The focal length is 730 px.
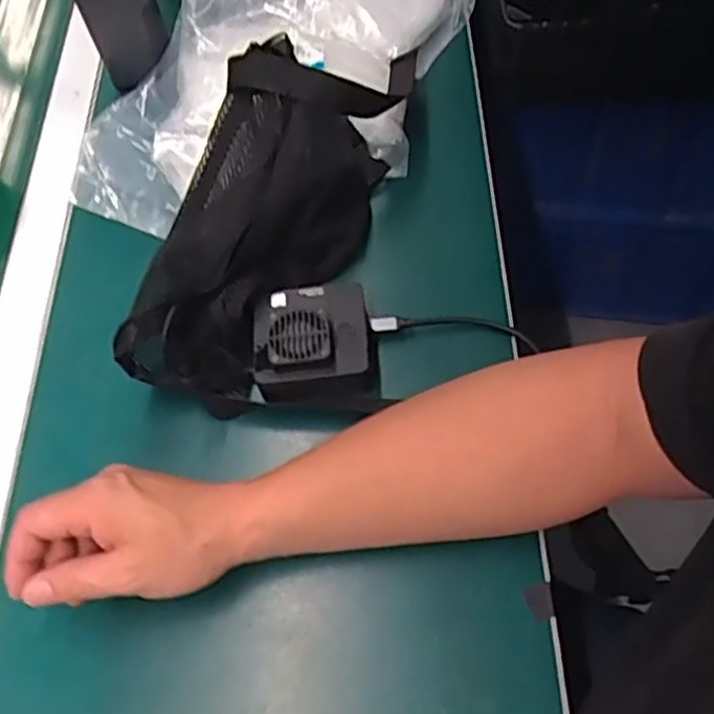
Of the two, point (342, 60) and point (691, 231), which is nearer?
point (342, 60)

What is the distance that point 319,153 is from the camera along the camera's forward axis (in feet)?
1.70

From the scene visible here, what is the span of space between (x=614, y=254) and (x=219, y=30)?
74.6cm

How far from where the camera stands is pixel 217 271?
48.0 centimetres

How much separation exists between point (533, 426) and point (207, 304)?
224 mm

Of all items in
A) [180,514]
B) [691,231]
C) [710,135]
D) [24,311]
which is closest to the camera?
[180,514]

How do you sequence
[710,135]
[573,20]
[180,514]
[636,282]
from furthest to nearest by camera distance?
[636,282] → [710,135] → [573,20] → [180,514]

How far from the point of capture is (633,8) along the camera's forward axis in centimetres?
68.7

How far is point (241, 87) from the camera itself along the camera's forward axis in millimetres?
518

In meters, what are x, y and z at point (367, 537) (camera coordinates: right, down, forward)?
(0.006, 0.104, 0.422)

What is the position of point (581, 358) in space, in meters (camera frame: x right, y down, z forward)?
(0.123, 0.001, 0.402)

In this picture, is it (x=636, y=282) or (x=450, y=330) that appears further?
(x=636, y=282)

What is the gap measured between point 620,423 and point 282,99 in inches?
12.19

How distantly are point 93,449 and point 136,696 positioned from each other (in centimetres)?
15.9

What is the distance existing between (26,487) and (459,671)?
0.983 feet

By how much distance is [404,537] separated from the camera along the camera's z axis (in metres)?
0.42

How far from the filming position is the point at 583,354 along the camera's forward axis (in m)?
0.40

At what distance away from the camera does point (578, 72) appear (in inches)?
29.78

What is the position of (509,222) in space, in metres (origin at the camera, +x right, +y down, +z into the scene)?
(0.220, -0.195, 1.057)

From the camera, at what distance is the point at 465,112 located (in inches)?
22.03

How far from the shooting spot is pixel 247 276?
0.49m

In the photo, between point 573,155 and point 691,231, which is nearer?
point 573,155

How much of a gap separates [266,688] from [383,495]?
0.428 feet
